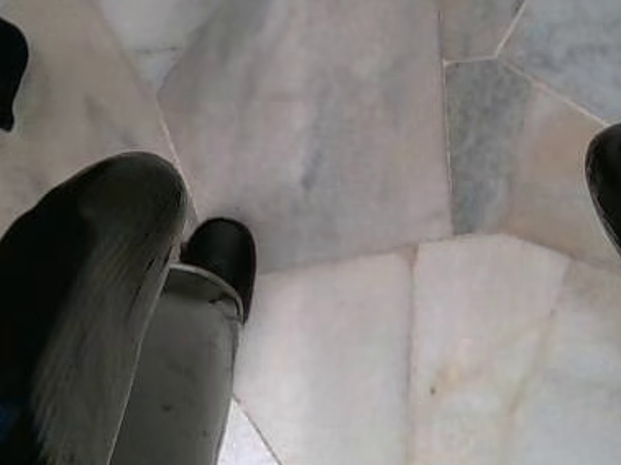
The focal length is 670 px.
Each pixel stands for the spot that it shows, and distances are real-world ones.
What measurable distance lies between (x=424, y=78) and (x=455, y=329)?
0.793 feet

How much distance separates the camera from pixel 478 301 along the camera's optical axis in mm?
645

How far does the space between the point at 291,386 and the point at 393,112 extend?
279mm

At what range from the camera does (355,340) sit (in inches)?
25.33

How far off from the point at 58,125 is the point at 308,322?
30.2cm

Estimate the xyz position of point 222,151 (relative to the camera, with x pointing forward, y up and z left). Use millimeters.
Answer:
(625, 77, 83)

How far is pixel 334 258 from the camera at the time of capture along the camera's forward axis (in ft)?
2.087

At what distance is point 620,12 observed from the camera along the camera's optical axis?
631 mm

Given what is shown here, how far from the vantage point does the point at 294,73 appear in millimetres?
621

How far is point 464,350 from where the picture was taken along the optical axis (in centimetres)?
64.8

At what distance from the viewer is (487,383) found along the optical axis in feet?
2.141

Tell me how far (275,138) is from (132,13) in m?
0.181

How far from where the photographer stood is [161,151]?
62.3cm

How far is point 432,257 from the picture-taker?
0.639 meters

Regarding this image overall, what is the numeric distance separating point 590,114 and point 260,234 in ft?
1.108

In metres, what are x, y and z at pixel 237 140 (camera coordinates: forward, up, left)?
(0.624, 0.088, 0.069)

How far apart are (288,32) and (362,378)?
1.109 feet

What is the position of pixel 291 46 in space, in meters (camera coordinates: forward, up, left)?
(0.619, 0.178, 0.018)
